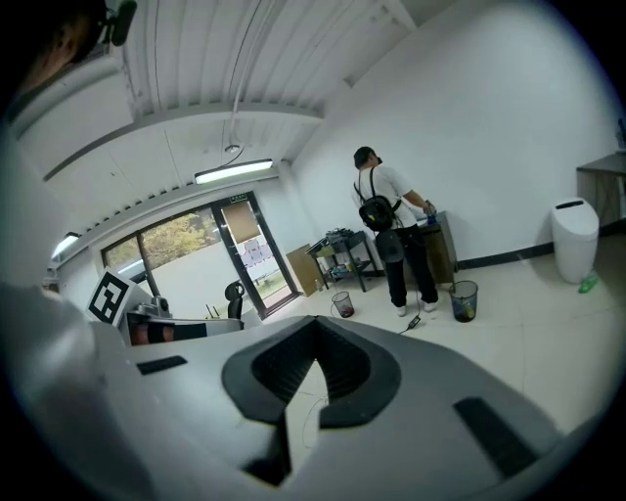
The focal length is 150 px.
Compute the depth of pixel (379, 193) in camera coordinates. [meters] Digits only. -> 1.05
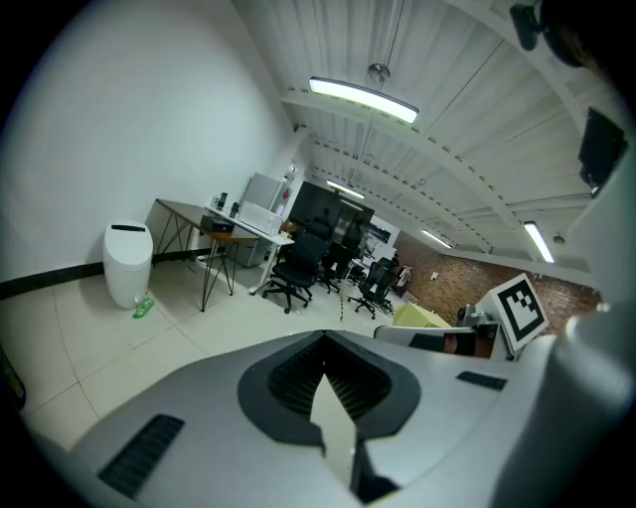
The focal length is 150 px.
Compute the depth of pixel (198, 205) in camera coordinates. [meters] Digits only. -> 1.49
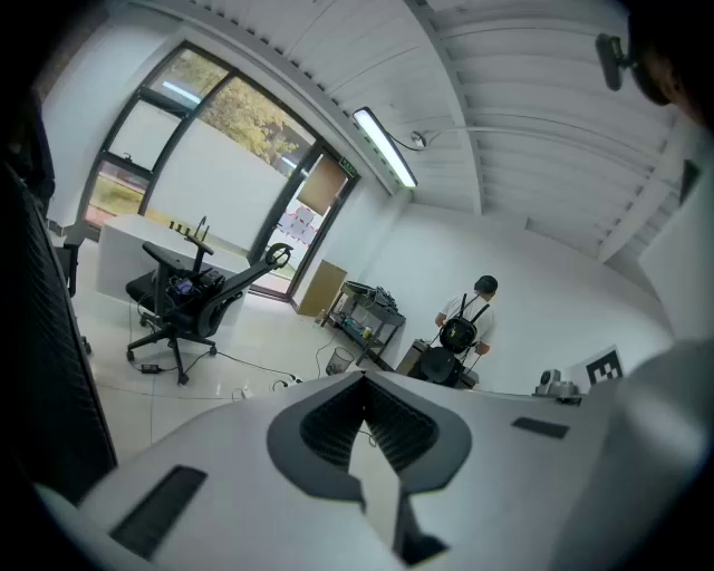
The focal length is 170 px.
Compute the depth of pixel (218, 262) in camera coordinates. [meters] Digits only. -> 1.13
